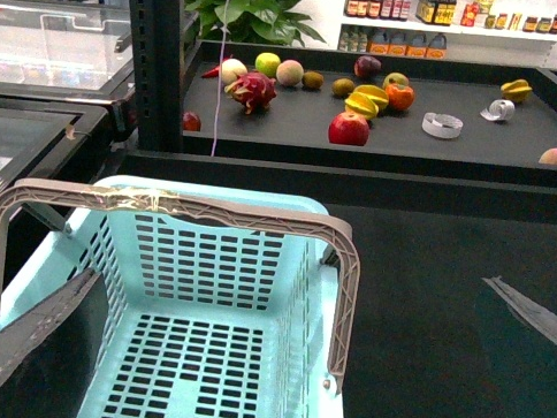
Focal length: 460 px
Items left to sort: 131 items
I'd like the distance from the camera to the spot at (66, 120). Answer: approx. 78.8 centimeters
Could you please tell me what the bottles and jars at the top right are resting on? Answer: The bottles and jars are on white shelves.
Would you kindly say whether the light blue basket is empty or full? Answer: The light blue basket is empty.
What's the range from the camera to the spot at (282, 52)? Answer: approx. 160.1 centimeters
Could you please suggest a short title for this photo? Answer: Shopping basket by a produce display
quick q: the spot at (538, 355) farther from cam than the basket at (189, 370)? Yes or no? Answer: no
What's the range from the camera to the spot at (341, 158)? Answer: approx. 101.3 centimeters
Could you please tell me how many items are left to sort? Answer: 131 items
